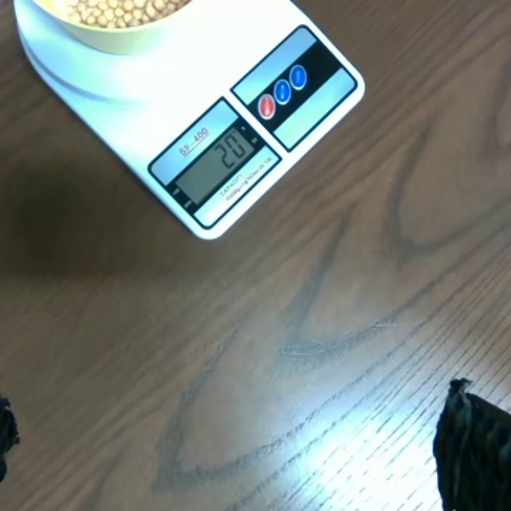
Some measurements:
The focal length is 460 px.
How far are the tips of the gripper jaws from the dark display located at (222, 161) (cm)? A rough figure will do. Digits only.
22
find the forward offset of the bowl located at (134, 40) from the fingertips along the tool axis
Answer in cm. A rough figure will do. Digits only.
20
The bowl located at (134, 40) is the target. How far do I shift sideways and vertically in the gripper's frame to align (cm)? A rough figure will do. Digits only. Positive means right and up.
(-5, 7)
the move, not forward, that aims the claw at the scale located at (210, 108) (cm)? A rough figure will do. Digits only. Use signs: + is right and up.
(-1, 3)
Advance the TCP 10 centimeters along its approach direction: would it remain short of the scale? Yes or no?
Yes.
